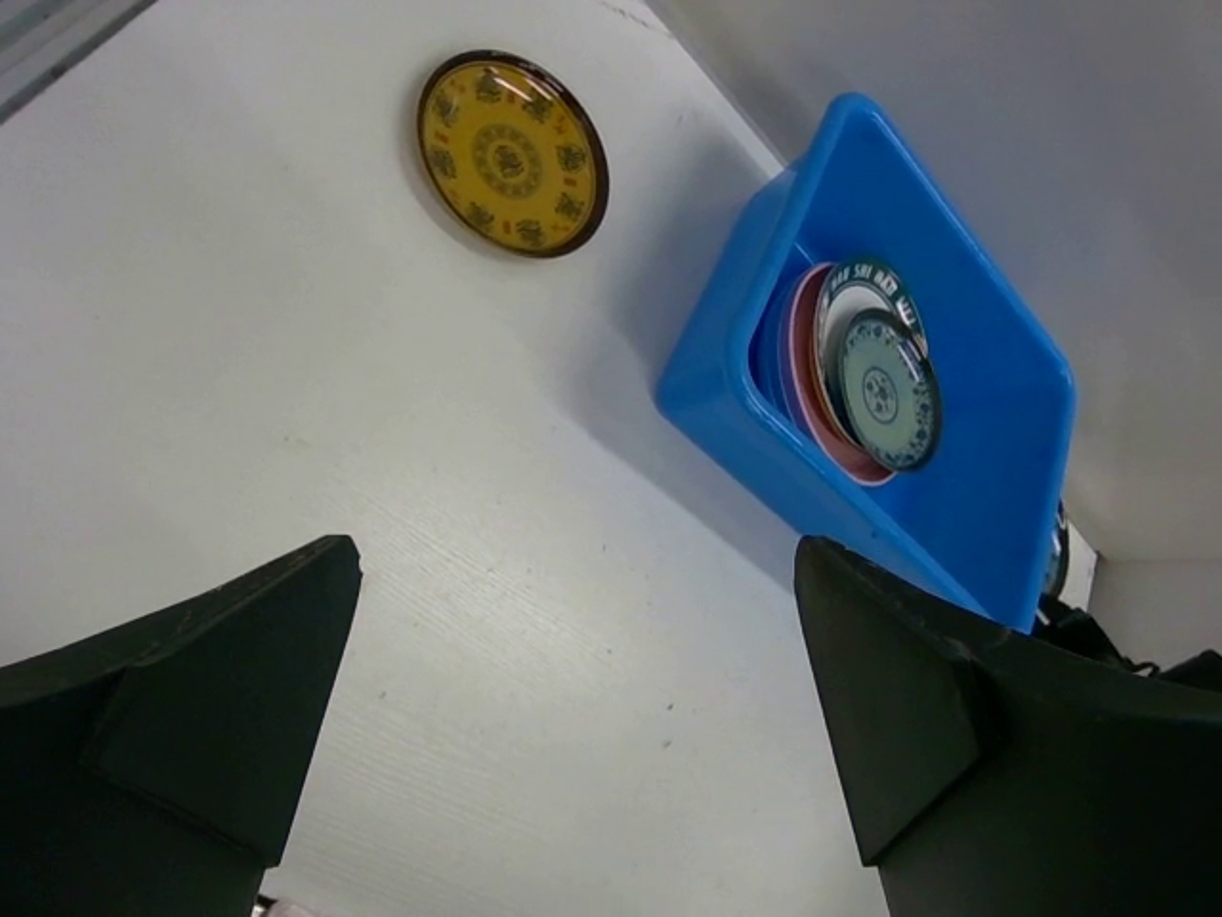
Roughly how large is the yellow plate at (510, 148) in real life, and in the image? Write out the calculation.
Real size ~ 14.7 cm
Edge pixels: (450, 59), (575, 247)
Size in pixels = sqrt((575 - 450)**2 + (247 - 59)**2) = 226 px
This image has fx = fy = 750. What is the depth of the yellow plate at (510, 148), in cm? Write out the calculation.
Distance = focal length * real size / size in pixels = 750 * 14.7 / 226 = 48.8 cm
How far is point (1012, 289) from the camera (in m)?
0.676
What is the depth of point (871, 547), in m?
0.580
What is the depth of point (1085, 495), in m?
0.942
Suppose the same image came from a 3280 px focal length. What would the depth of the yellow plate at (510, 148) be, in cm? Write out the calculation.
Distance = focal length * real size / size in pixels = 3280 * 14.7 / 226 = 213.3 cm
